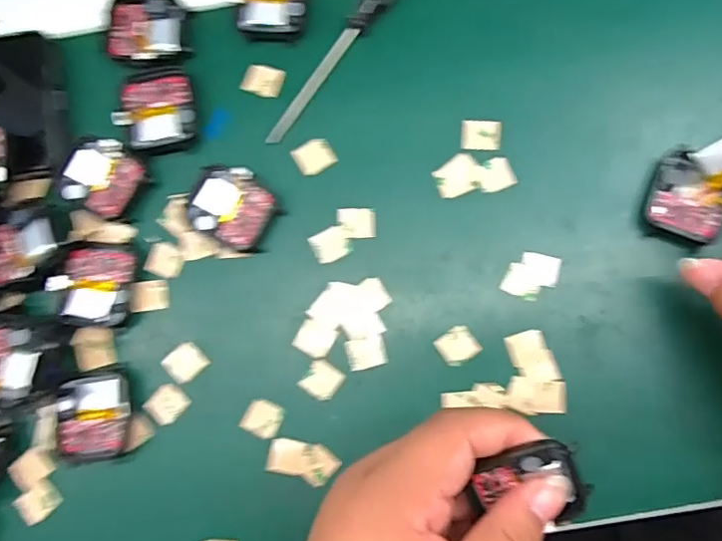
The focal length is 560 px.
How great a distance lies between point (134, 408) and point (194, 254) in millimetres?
82

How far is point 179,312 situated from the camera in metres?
0.299

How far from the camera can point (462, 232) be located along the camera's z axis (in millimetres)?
283

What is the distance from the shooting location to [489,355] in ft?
0.900

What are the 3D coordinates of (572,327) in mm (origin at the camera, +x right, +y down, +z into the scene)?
(106, 28, 271)

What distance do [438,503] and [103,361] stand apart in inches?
7.59

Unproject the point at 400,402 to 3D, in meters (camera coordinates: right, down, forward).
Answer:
(0.020, 0.066, 0.278)

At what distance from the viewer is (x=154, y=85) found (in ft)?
1.006

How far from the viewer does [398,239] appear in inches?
11.28

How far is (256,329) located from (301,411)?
0.048 metres

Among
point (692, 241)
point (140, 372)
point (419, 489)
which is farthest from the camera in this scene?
point (140, 372)

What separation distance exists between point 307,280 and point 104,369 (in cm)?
11.2

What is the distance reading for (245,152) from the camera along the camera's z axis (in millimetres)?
300

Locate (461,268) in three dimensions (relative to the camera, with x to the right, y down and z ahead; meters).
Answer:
(0.051, -0.001, 0.281)

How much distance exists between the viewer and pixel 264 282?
0.960 feet

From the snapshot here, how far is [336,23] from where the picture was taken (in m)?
0.298

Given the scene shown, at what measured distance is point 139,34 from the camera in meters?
0.308

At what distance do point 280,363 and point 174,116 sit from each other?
0.470ft

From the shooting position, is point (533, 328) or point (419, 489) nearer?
point (419, 489)

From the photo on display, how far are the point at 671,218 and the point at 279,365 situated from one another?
0.207 meters

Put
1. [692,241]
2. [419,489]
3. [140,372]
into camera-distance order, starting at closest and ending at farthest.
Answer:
[419,489]
[692,241]
[140,372]
